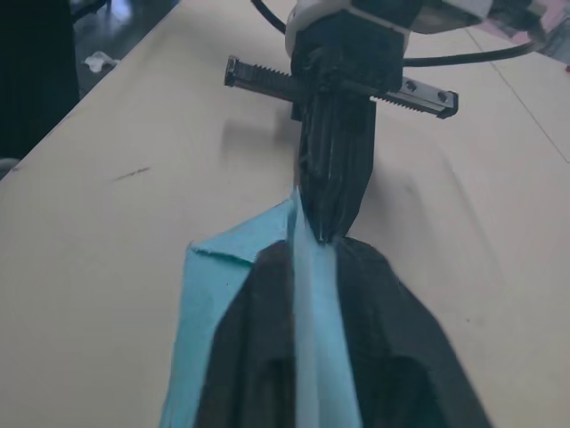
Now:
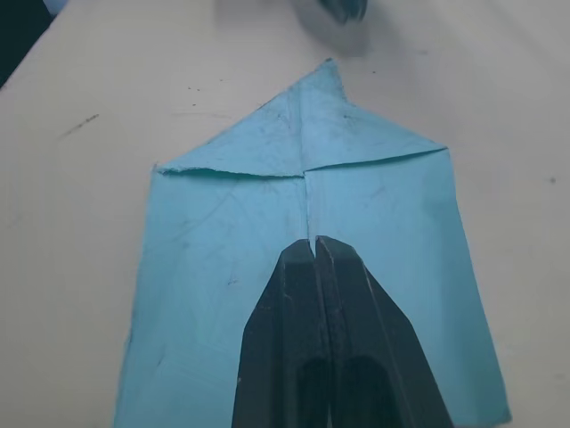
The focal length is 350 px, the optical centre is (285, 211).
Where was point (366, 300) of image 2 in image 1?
on the gripper
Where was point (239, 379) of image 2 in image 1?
on the gripper
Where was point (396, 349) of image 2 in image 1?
on the gripper
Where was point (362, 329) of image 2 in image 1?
on the gripper
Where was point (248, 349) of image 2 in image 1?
on the gripper
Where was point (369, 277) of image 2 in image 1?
on the gripper
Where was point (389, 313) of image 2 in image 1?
on the gripper
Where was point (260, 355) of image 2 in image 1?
on the gripper
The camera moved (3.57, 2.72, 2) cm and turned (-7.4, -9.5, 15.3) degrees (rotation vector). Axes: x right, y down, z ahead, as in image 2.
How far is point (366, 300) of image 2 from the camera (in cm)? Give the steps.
Same point in image 1: it moves with the camera, so can't triangulate
Depth by eye ≈ 6.7 cm
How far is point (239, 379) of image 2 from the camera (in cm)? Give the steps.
Same point in image 1: it moves with the camera, so can't triangulate
Depth by eye ≈ 5.8 cm
